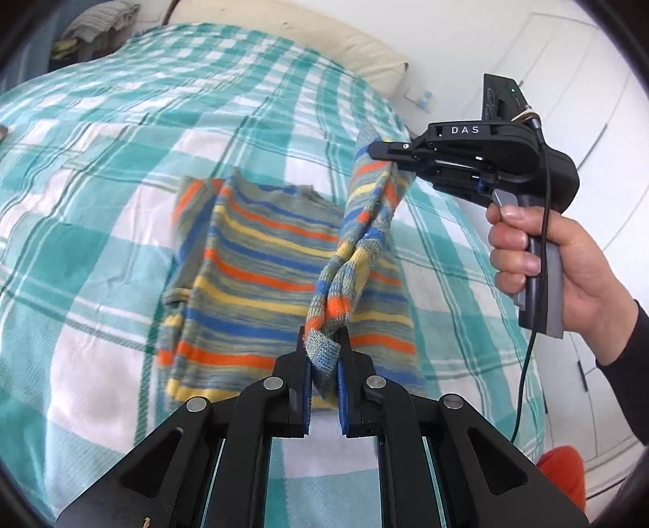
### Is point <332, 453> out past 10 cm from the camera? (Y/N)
Y.

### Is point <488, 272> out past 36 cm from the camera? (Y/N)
Y.

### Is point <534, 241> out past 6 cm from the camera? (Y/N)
Y.

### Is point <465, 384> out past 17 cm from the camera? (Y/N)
Y.

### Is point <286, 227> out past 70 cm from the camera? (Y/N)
N.

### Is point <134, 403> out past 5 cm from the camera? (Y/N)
Y.

